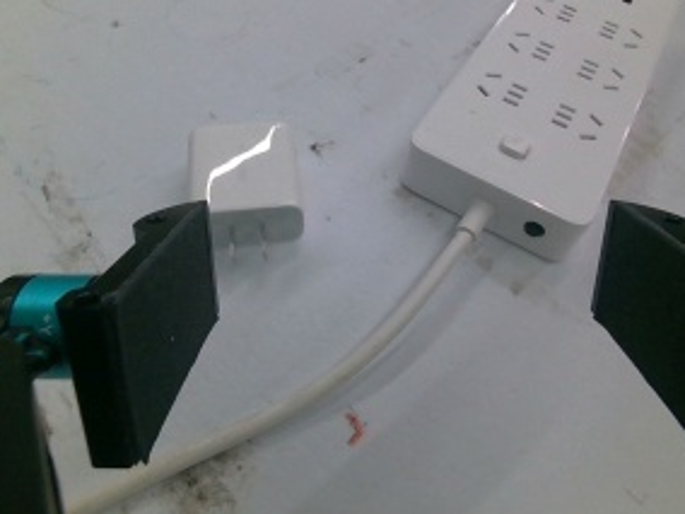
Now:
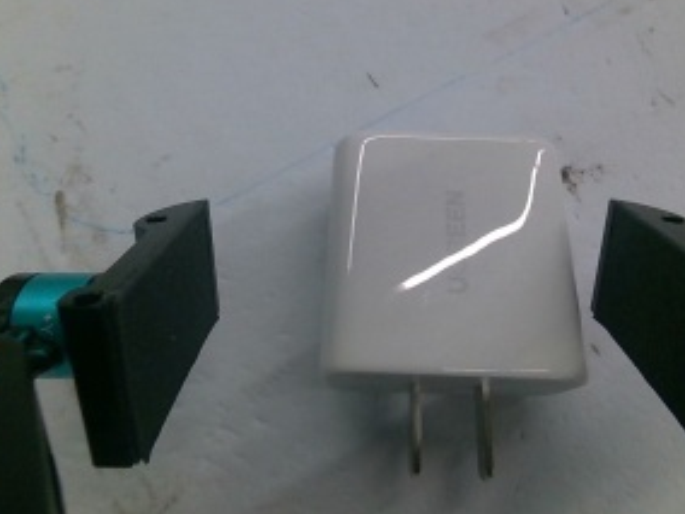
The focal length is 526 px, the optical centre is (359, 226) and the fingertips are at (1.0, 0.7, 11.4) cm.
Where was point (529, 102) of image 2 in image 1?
[296, 117]
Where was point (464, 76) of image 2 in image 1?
[262, 108]
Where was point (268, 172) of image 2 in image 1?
[158, 164]
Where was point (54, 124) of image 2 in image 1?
[35, 154]
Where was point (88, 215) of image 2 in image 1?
[62, 194]
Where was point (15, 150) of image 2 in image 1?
[15, 169]
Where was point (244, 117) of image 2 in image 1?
[143, 139]
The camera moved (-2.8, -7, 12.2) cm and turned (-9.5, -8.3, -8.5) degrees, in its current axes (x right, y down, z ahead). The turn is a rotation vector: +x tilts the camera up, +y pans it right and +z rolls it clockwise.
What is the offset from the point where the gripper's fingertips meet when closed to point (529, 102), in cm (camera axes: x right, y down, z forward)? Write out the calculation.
Same point in image 1: (296, 117)
Lens distortion: small
Corrected for the turn = (296, 117) rotated by (9.5, 8.3, 8.5) degrees = (395, 20)
Parallax in x = 395 − 529 = -134 px
Pixels from centre = 395 − 359 = 36 px
Depth = (focal length × move right − pixels from centre × move ahead) ÷ parallax = (526 × (-2.8) − 36 × 12.2) ÷ (-134) = (-1472.8 − 439.2) ÷ (-134) = -1912 ÷ (-134) = 14.3 cm
Right of the camera = (x − centre x) × depth ÷ focal length = (529 − 359) × 14.3 ÷ 526 = 4.6 cm
Down from the camera = (y − centre y) × depth ÷ focal length = (102 − 226) × 14.3 ÷ 526 = -3.4 cm
From the fingertips = (right, down, depth) − fingertips = (4.6, -3.4, 14.3) − (1.0, 0.7, 11.4) = (3.6, -4.1, 2.9) cm
Between the fingers? no
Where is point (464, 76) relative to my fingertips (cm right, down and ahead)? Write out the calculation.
Same point in image 1: (262, 108)
Lens distortion: small
Corrected for the turn = (262, 108) rotated by (9.5, 8.3, 8.5) degrees = (362, 6)
Parallax in x = 362 − 464 = -102 px
Pixels from centre = 362 − 359 = 3 px
Depth = (focal length × move right − pixels from centre × move ahead) ÷ parallax = (526 × (-2.8) − 3 × 12.2) ÷ (-102) = (-1472.8 − 36.6) ÷ (-102) = -1509.4 ÷ (-102) = 14.8 cm
Right of the camera = (x − centre x) × depth ÷ focal length = (464 − 359) × 14.8 ÷ 526 = 3.0 cm
Down from the camera = (y − centre y) × depth ÷ focal length = (76 − 226) × 14.8 ÷ 526 = -4.2 cm
From the fingertips = (right, down, depth) − fingertips = (3.0, -4.2, 14.8) − (1.0, 0.7, 11.4) = (2.0, -4.9, 3.4) cm
Between the fingers? no
